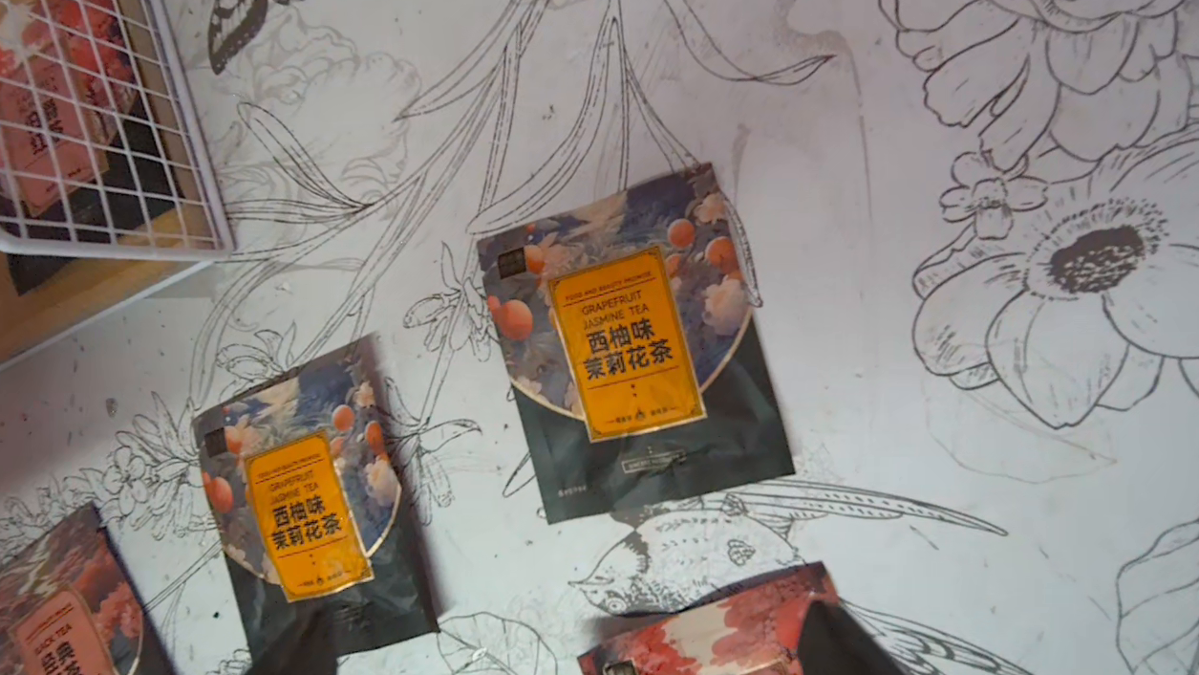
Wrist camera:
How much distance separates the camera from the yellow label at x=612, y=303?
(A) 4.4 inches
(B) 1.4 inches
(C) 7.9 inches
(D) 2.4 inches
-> C
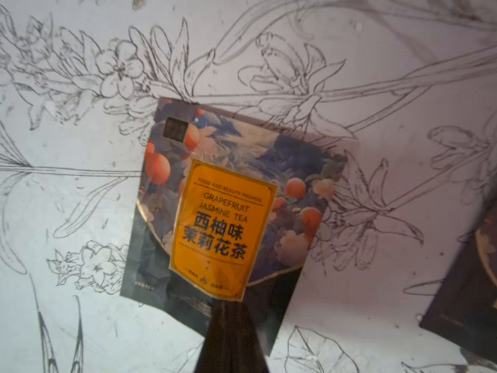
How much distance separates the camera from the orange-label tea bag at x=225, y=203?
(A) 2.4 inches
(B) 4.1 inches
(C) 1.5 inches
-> B
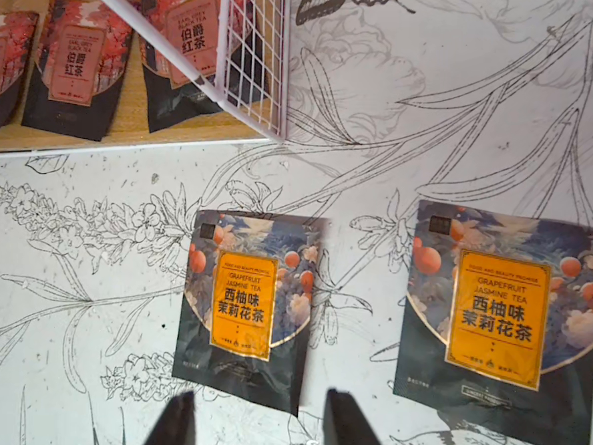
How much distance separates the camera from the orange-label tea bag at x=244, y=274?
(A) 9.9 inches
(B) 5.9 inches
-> A
